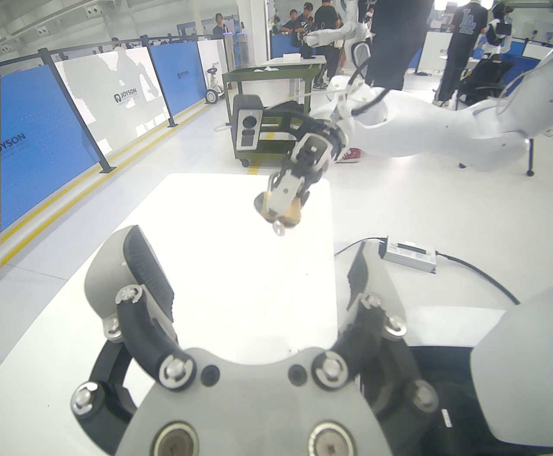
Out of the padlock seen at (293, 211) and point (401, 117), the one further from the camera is point (401, 117).
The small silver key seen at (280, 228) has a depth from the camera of 0.8ft.
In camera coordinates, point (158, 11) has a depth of 11.6ft.
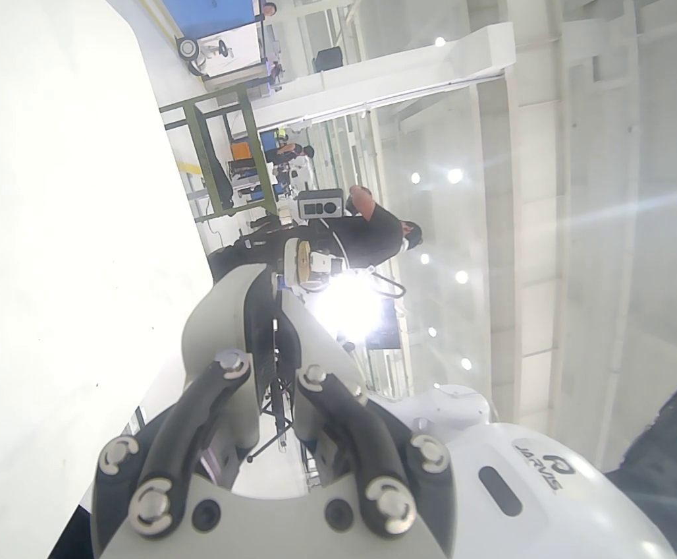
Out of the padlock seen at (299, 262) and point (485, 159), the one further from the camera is point (485, 159).
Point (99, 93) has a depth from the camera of 1.3ft.
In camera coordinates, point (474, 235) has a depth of 14.7ft.
